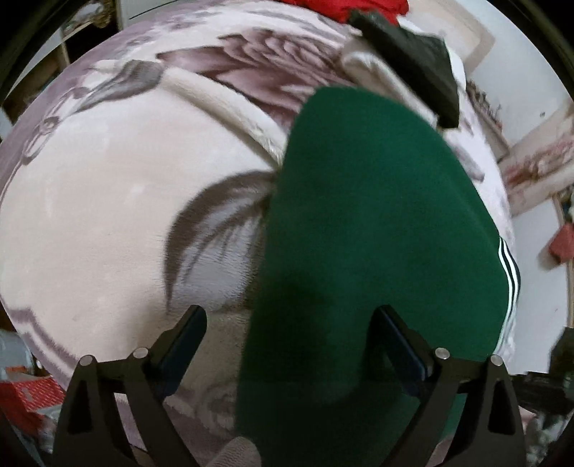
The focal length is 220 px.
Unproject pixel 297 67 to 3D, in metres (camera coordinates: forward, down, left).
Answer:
(0.284, -0.282, -0.018)

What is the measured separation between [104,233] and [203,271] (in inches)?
3.96

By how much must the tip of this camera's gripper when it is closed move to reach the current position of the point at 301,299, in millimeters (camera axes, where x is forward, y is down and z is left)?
(-14, -4, -8)

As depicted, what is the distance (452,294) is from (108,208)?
0.948ft

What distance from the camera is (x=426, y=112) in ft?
1.009

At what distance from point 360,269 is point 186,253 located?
0.420ft

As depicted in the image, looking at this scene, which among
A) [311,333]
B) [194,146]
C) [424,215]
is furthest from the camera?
[194,146]

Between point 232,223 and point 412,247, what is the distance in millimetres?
139

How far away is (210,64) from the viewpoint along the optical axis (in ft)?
0.778

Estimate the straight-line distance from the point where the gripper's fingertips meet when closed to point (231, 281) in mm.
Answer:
57

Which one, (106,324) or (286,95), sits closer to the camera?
(106,324)

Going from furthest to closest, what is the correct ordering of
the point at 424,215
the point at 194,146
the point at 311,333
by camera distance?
the point at 194,146 > the point at 424,215 > the point at 311,333

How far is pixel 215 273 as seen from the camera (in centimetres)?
16.6

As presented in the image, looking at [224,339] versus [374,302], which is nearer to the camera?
[374,302]

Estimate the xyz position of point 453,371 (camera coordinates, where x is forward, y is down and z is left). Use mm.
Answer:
(52, 47, -59)

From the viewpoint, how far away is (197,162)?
0.187 meters

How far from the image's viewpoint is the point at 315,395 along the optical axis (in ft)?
0.309

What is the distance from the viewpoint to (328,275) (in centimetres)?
12.0

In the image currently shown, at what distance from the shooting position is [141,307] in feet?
0.466

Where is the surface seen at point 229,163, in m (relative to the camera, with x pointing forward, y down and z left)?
(0.195, -0.071, 0.053)

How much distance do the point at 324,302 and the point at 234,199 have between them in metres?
0.119

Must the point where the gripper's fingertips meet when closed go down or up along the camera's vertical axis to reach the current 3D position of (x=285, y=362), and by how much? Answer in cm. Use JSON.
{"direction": "down", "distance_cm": 2.8}

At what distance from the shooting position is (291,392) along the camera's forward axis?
9.6 cm

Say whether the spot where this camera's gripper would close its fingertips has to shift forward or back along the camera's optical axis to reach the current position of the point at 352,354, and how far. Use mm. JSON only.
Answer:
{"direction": "back", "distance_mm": 27}

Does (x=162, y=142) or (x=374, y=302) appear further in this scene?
(x=162, y=142)

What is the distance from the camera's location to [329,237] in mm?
129
